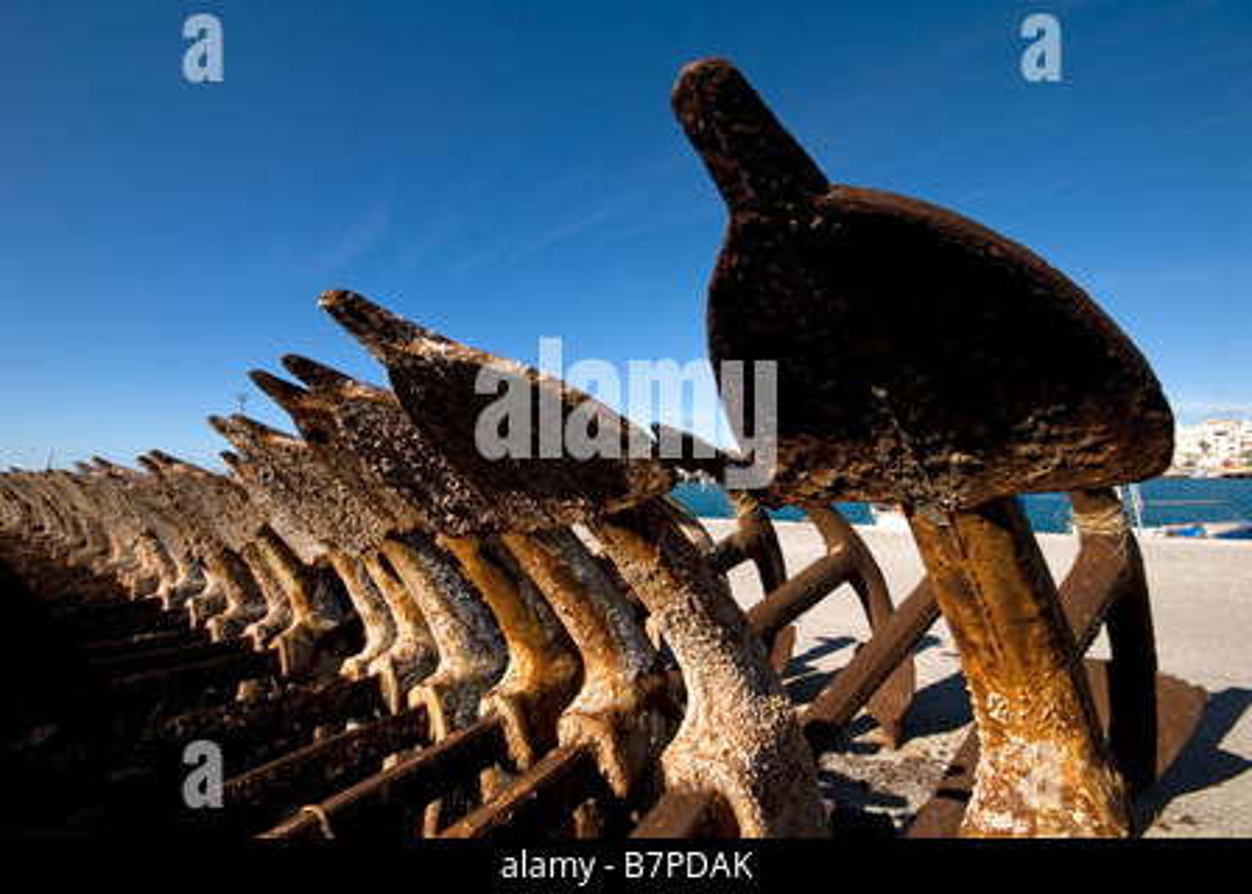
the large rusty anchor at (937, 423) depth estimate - 74.7 centimeters
